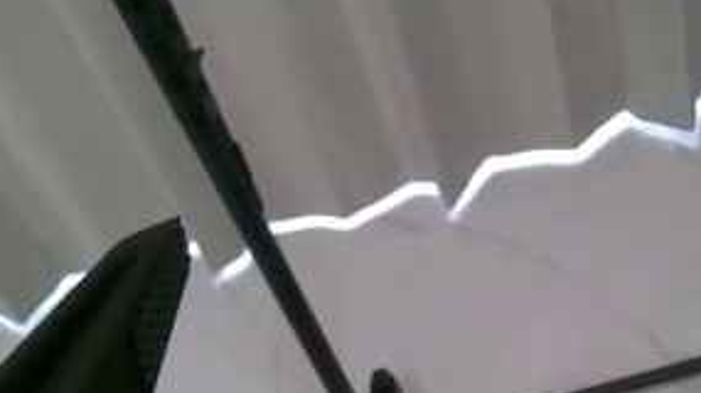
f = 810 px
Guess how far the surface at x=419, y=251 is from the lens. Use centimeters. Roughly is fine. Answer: about 132 centimeters
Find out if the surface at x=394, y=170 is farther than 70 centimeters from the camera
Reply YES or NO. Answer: YES
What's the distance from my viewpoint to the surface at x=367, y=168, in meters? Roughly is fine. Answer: about 1.41 meters
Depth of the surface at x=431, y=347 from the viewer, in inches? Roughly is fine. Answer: about 45 inches
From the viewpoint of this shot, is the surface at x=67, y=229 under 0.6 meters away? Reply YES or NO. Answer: NO
